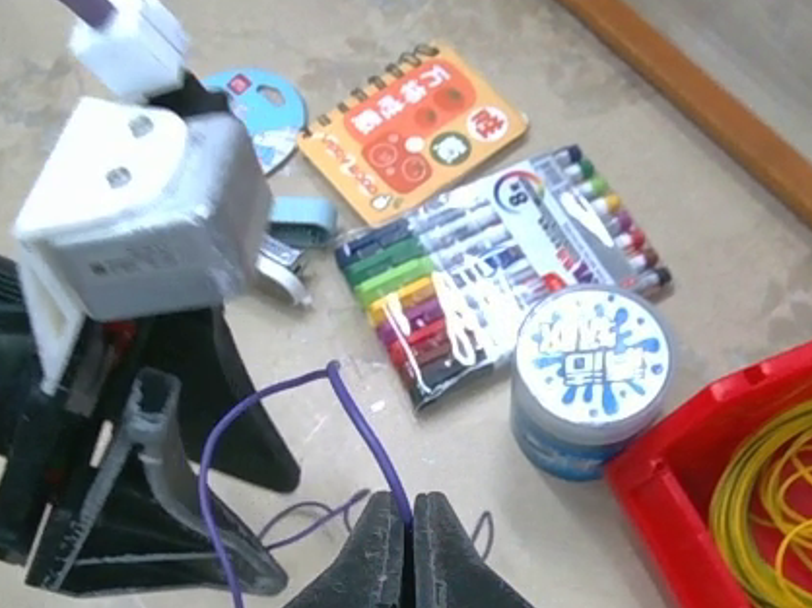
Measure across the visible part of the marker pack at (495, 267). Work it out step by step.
Actual size ≈ 14.0 cm
Edge pixels: (373, 327), (619, 207)
Size in the image = √((619 − 373)² + (327 − 207)²) = 274 px
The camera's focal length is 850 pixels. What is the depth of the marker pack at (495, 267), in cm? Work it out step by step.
Depth = focal length × actual size ÷ size in the image = 850 × 14.0 ÷ 274 = 43.4 cm
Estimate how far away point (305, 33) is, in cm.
50.1
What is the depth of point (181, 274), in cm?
18.5
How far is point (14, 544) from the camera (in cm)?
25.3
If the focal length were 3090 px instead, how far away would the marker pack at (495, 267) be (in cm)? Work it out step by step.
Depth = focal length × actual size ÷ size in the image = 3090 × 14.0 ÷ 274 = 157.9 cm
